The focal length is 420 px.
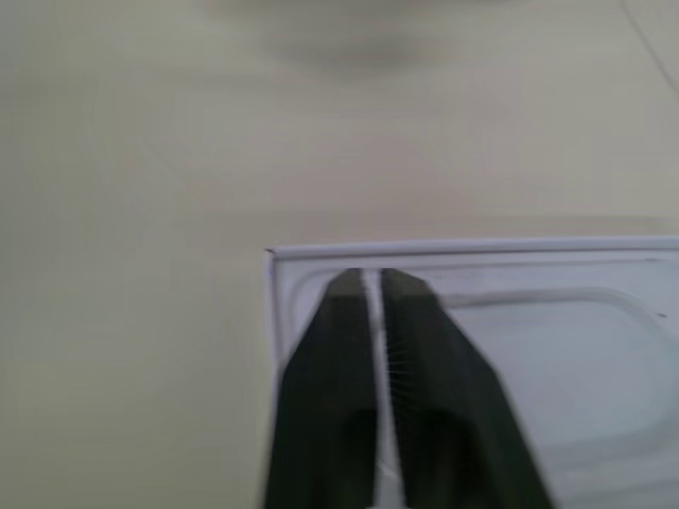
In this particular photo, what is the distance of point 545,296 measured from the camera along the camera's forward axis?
0.470 feet

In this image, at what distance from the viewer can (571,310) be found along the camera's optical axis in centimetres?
14.4

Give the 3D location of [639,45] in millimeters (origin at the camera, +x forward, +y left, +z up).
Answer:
(242, -179, 122)

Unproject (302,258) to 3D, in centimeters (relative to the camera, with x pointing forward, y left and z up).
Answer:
(12.8, 0.9, -0.1)

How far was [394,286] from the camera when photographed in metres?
0.083

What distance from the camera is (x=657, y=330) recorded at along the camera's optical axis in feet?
0.484

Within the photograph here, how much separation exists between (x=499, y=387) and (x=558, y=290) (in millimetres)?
96

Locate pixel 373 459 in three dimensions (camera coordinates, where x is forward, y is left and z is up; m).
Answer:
(0.068, -0.006, -0.033)

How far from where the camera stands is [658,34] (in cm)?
24.8

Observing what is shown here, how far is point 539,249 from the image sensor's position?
151mm

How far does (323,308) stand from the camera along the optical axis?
0.077 m

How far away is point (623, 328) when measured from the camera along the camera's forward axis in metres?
0.146

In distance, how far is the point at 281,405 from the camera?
0.063 meters
